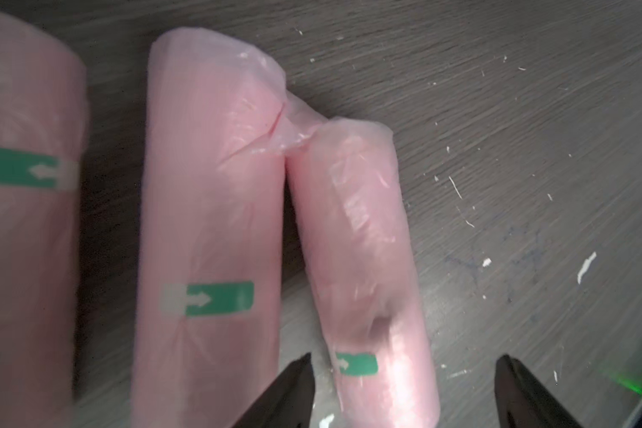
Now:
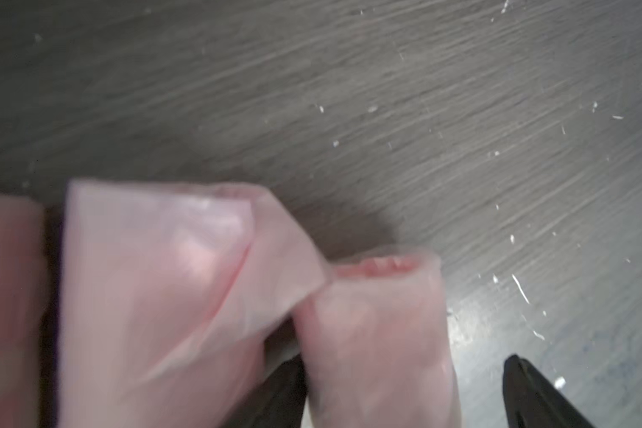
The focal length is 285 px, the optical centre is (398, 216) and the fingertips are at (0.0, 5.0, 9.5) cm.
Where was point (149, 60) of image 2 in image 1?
out of view
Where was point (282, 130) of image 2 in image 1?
[269, 44]
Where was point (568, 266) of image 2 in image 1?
[489, 174]
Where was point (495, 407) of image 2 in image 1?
[441, 273]
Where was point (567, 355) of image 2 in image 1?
[491, 241]
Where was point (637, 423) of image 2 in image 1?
[544, 298]
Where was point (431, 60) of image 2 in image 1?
[384, 8]
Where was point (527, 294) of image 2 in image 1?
[460, 191]
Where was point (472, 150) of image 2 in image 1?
[415, 78]
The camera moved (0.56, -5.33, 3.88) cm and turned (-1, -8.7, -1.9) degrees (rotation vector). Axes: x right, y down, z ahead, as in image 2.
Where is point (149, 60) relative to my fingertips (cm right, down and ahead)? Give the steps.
Match in image 1: out of view, so can't triangulate
Depth by eye ≈ 9.7 cm
Right of the camera ≈ -8.5 cm
Down from the camera ≈ -5.0 cm
From the fingertips = (right, down, depth) − fingertips = (-8.5, -5.0, 9.7) − (0.0, 5.0, 9.5) = (-8.5, -10.0, 0.2) cm
Would the fingertips close on that exact spot? no
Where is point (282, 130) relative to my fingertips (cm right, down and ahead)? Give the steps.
Match in image 1: (269, 44)
Lens distortion: small, but non-square pixels can throw off triangulation
Depth by eye ≈ 10.9 cm
Right of the camera ≈ -4.5 cm
Down from the camera ≈ -3.1 cm
From the fingertips = (right, down, depth) − fingertips = (-4.5, -3.1, 10.9) − (0.0, 5.0, 9.5) = (-4.5, -8.1, 1.4) cm
Would the fingertips close on that exact spot? no
